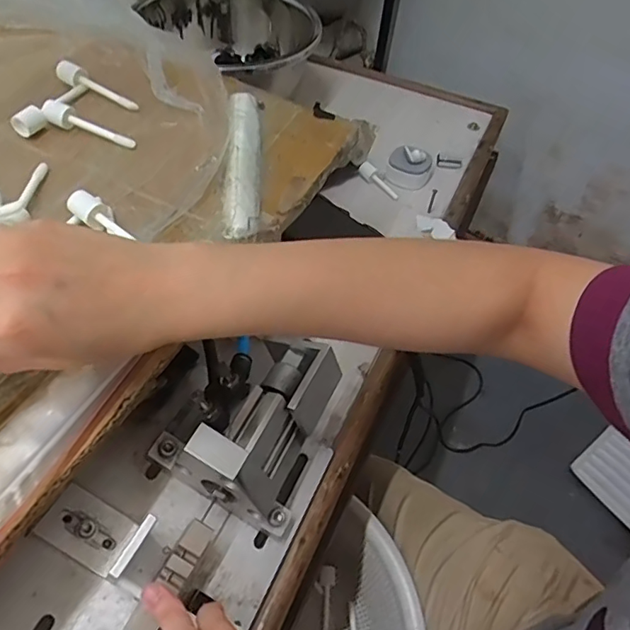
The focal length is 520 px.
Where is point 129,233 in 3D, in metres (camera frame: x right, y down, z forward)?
(-0.130, -0.057, 0.367)

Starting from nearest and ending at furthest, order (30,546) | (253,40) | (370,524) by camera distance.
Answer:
1. (30,546)
2. (370,524)
3. (253,40)

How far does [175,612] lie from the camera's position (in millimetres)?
288

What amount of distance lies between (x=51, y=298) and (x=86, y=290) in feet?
0.049

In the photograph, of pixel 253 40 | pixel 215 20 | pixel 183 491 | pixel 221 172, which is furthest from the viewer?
pixel 253 40

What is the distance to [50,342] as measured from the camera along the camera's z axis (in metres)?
0.228

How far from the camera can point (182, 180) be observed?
414mm

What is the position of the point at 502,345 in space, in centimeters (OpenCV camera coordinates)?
(11.2, 1.8, 31.1)

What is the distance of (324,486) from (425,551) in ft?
0.663

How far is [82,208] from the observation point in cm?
36.6

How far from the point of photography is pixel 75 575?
32.2cm

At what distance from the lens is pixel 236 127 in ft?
1.441

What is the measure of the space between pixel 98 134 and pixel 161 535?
0.323 meters

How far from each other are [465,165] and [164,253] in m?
0.556

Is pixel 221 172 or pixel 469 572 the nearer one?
pixel 221 172

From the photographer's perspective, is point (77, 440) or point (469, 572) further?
point (469, 572)

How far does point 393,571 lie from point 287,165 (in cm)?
42.4

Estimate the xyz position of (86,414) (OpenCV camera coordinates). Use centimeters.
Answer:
(-12.1, 5.3, 27.7)

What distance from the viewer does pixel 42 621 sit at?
308mm

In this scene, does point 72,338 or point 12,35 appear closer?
point 72,338

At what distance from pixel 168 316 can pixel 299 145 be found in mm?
249

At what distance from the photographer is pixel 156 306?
254 millimetres

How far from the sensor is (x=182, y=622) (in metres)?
0.281
